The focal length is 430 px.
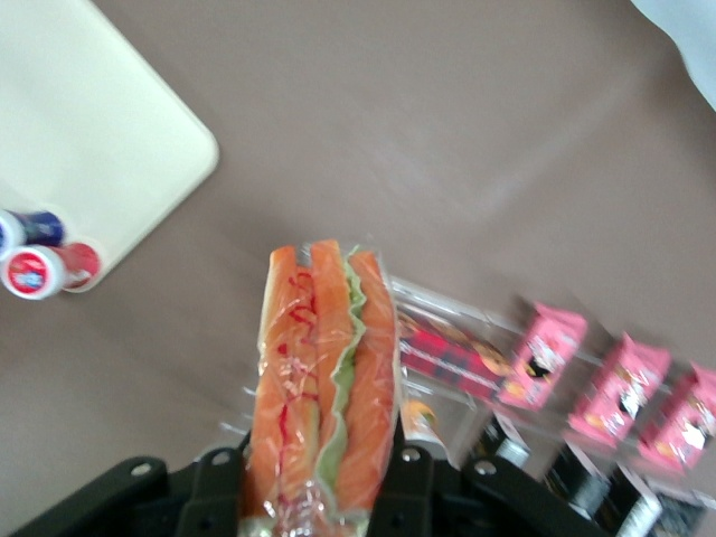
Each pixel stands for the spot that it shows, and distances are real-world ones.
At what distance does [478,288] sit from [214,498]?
1.538 ft

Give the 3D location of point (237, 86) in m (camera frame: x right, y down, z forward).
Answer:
(-0.144, -0.210, 0.494)

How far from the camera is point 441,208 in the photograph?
0.51 m

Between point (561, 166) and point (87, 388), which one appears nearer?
point (561, 166)

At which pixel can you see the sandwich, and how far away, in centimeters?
[322, 386], 13.5 centimeters

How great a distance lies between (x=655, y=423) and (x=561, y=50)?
444 millimetres

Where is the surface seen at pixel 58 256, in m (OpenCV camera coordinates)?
(-0.330, -0.013, 0.463)

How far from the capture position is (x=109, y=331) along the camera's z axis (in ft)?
1.75

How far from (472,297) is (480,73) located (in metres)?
0.26

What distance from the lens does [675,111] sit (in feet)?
1.61

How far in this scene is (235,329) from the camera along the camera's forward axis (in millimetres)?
532

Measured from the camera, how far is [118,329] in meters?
0.53

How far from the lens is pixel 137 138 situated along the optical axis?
19.70 inches

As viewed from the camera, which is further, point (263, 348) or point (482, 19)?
point (482, 19)

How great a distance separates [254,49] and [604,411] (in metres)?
0.57

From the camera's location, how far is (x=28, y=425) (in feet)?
1.82

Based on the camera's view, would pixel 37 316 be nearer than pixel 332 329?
No

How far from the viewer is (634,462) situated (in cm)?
48.9
